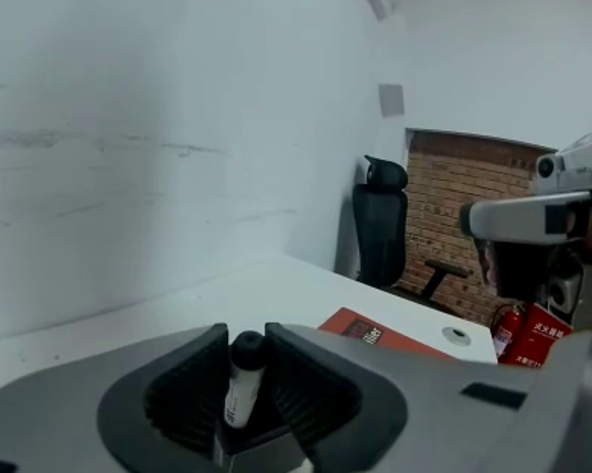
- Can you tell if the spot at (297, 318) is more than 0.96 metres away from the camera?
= nope
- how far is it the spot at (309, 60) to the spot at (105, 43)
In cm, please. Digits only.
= 58.9
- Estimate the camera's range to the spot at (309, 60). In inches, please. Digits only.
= 23.7
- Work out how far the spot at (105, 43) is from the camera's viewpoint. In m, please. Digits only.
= 0.185
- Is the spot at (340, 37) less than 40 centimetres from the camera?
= nope
